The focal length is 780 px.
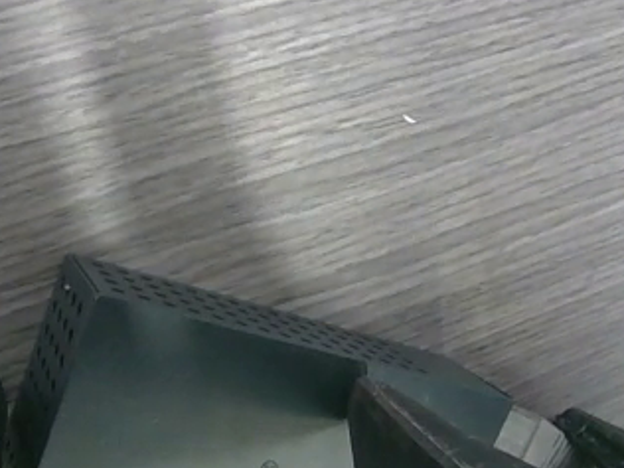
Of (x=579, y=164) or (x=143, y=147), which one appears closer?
(x=143, y=147)

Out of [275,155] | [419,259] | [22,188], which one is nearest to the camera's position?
[22,188]

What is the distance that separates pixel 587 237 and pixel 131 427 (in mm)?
130

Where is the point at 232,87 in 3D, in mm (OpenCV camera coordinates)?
(-16, -28, 152)

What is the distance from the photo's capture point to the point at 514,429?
188 millimetres

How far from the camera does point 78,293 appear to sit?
131mm

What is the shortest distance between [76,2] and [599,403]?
17.7cm

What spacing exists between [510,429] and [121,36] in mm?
124

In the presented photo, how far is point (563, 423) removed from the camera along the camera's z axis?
0.683 feet

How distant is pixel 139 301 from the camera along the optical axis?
0.422 feet

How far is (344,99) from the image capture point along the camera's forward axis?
0.164 metres

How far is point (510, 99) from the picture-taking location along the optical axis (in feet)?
0.605

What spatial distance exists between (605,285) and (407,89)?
0.084 m

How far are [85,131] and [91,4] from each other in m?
0.022

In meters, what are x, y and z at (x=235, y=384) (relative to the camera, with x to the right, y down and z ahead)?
(-0.014, 0.027, 0.140)

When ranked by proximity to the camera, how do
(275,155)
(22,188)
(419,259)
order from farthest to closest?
(419,259), (275,155), (22,188)

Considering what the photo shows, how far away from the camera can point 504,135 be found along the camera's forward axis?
0.186 m

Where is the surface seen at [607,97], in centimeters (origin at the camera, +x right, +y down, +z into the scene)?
(6.9, -3.2, 19.8)

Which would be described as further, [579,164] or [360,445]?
[579,164]

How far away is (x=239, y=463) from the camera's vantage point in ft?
0.473

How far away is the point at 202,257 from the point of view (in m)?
0.158

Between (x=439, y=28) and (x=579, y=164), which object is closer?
(x=439, y=28)

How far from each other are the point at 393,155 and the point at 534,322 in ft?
0.213
